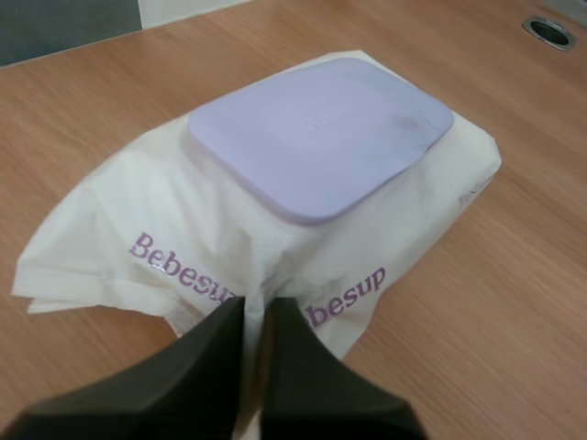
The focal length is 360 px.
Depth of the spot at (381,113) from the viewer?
16.4 cm

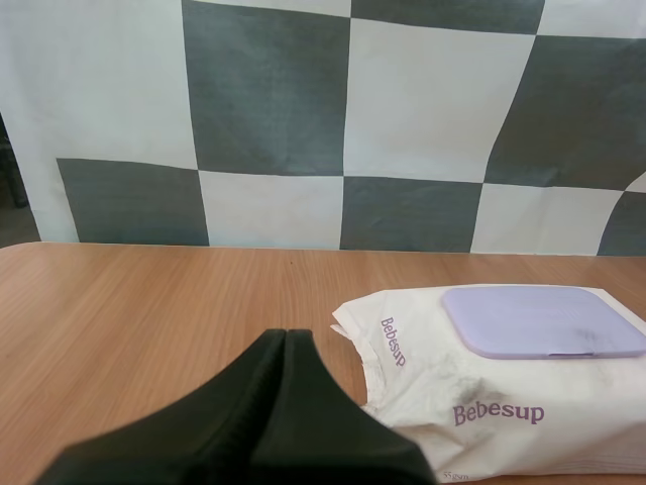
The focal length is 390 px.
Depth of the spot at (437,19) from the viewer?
33.3 cm

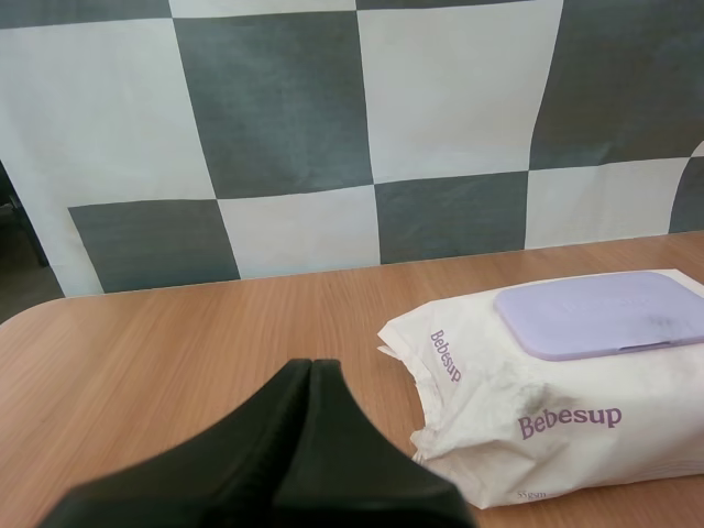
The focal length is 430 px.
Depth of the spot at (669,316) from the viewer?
22.5 cm

